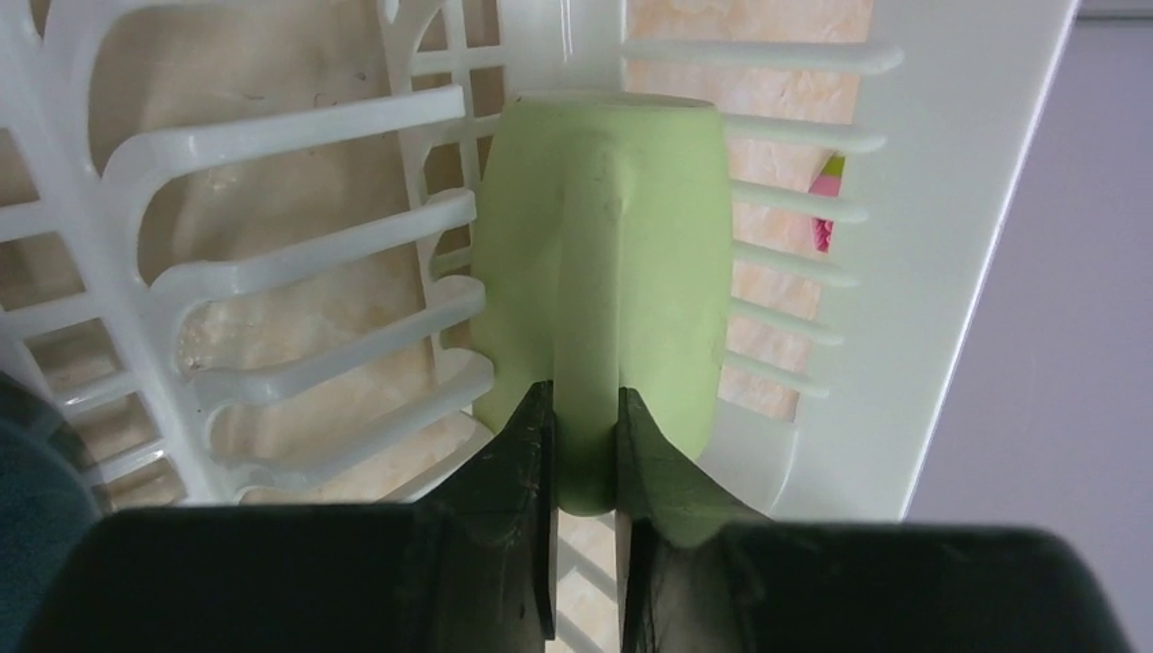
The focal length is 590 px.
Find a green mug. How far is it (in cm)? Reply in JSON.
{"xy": [603, 234], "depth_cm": 12.9}
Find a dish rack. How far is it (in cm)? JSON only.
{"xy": [955, 61], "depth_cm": 13.7}
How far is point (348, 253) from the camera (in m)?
0.116
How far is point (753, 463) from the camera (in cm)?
21.8
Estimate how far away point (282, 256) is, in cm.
10.7
